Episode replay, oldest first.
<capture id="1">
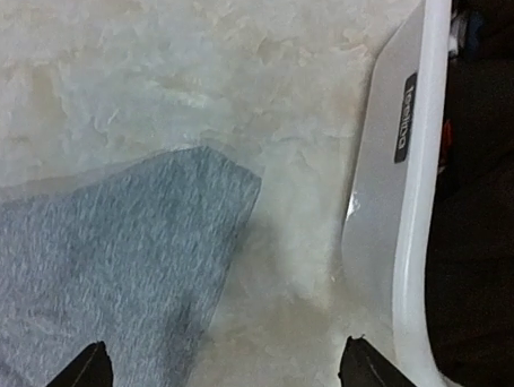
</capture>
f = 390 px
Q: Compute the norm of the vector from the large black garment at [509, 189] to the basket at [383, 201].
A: 6.8 centimeters.
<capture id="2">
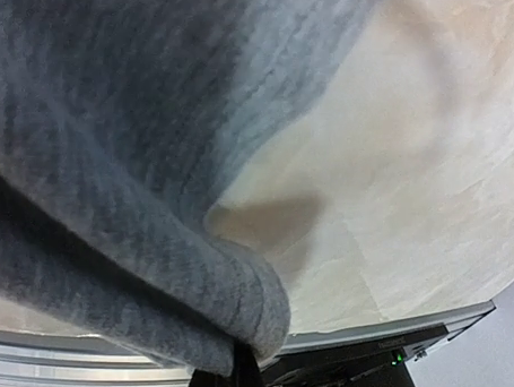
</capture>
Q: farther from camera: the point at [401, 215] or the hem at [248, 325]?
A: The point at [401, 215].
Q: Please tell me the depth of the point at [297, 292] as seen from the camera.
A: 14.1 centimeters.
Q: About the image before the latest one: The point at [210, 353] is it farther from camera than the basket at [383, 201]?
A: Yep.
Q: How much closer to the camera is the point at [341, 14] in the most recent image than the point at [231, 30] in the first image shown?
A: 21.0 centimeters.
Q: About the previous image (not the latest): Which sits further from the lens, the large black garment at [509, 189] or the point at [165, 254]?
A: The point at [165, 254].
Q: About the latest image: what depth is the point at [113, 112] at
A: 6.6 centimeters.
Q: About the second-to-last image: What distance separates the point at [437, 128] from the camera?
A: 13.8 centimeters.
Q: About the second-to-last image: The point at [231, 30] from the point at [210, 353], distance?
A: 23.9 centimeters.
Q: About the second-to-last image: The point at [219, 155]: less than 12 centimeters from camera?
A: Nope.
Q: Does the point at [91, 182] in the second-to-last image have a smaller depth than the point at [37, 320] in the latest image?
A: Nope.
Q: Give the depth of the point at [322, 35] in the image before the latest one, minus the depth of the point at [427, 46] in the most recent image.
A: 20.7 centimeters.
